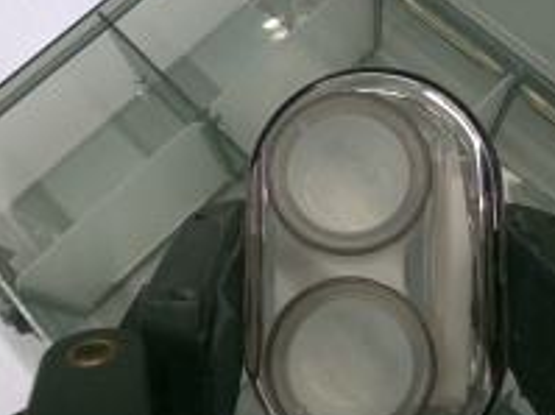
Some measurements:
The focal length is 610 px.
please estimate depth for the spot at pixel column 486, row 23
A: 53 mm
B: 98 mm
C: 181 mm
C
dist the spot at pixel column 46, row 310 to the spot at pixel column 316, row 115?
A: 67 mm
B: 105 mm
B
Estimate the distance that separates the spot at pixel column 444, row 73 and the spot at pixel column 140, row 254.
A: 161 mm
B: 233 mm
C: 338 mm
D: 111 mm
D
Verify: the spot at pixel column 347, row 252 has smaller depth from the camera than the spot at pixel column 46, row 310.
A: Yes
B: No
A
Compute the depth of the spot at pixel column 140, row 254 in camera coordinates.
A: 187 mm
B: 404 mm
A
